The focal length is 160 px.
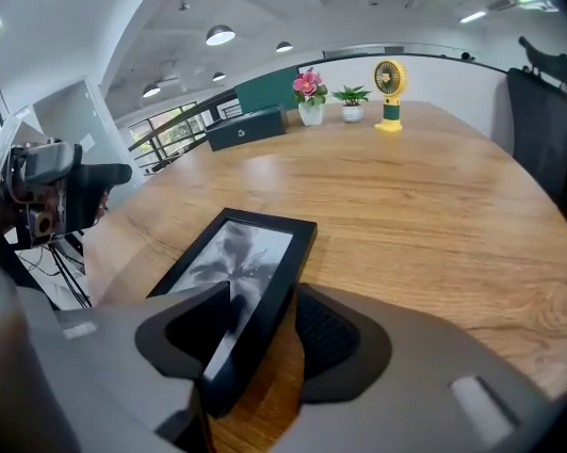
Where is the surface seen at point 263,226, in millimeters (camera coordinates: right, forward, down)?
(-19, 155, 0)

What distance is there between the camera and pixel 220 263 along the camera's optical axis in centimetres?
13.3

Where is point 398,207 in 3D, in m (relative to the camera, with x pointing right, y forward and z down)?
(0.117, 0.148, -0.017)

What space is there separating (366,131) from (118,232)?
0.572 meters

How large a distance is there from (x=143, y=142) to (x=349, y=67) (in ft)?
8.543

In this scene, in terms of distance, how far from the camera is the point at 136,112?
298.2cm

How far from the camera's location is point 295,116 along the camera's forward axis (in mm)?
549

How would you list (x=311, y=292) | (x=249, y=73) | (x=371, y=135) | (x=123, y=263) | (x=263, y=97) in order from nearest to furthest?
(x=311, y=292)
(x=123, y=263)
(x=371, y=135)
(x=263, y=97)
(x=249, y=73)

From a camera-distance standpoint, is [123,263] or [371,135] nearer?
[123,263]

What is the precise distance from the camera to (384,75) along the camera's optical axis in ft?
0.710

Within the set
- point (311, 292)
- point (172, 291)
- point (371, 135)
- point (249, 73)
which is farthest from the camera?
point (249, 73)

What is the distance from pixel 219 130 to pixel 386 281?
50.7 cm

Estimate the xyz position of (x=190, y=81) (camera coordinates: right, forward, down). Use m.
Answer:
(-2.978, 3.477, -4.711)

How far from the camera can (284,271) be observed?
0.118 metres

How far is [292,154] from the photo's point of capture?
28.8 cm

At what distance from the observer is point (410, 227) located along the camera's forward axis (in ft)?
0.423

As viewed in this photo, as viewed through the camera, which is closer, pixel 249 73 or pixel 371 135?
pixel 371 135

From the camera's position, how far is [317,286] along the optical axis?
0.099 metres

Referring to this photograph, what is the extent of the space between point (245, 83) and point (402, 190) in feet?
3.420

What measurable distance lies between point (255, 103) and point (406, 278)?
1.066 metres

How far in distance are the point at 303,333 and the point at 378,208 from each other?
13.3 cm

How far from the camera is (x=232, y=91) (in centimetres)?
81.7

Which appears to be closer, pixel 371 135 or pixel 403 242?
pixel 403 242
